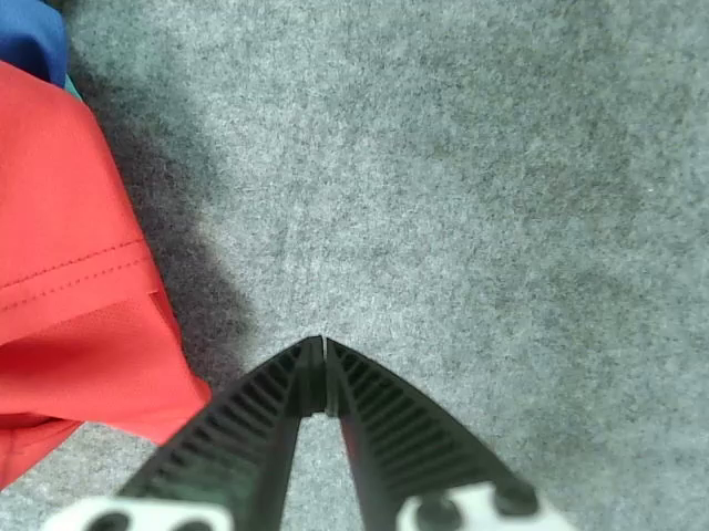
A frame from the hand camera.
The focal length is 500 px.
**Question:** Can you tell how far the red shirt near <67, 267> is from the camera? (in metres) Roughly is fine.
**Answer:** I'd estimate 0.15 metres.

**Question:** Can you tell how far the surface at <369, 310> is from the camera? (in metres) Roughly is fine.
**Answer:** I'd estimate 0.22 metres.

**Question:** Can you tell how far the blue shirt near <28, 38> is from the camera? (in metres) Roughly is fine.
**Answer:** I'd estimate 0.15 metres.

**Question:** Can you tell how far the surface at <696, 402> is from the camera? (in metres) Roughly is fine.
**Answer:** I'd estimate 0.24 metres.

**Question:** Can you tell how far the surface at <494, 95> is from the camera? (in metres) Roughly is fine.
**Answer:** I'd estimate 0.20 metres.

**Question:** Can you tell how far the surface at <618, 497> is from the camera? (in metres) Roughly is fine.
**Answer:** I'd estimate 0.26 metres.

